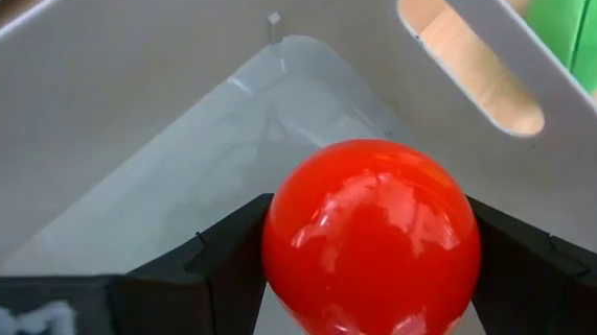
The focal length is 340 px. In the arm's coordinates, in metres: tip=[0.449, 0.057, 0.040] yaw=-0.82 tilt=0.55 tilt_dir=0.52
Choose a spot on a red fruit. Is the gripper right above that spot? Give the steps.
Red fruit: at (371, 236)
Where the gripper would land: (359, 206)
Error right in the picture: about -0.007 m (measured parallel to the ground, though from here the point appears right of the landing spot)
Error up in the picture: about -0.006 m
Picture right, in the arm's axes = (cos(yaw), sin(yaw)) = (cos(-0.82), sin(-0.82)) = (0.682, -0.731)
Picture up, in the arm's axes = (-sin(yaw), cos(yaw)) = (0.731, 0.682)
Move = error right * picture right + error up * picture up = -0.007 * (0.682, -0.731) + (-0.006) * (0.731, 0.682) = (-0.009, 0.001) m
Goal = tip + move = (0.449, 0.057) + (-0.009, 0.001) = (0.440, 0.058) m
Length of the move = sqrt((-0.009)^2 + 0.001^2) = 0.009 m
Lined up (within 0.02 m)? 0.009 < 0.02, so yes
